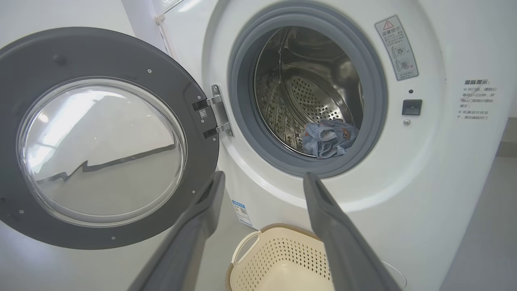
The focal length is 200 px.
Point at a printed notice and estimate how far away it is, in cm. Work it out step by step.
Pixel: (390, 29)
Endpoints: (386, 19), (410, 77)
Size in pixels = sqrt((410 - 386)^2 + (77 - 19)^2) = 63 px
True size: about 7.9 cm
Depth = focal length * true size / size in pixels = 200 * 7.9 / 63 = 25.1 cm
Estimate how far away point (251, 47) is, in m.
0.371
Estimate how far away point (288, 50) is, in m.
0.612
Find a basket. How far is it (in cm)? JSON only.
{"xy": [282, 265], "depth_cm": 55.2}
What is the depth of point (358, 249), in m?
0.059
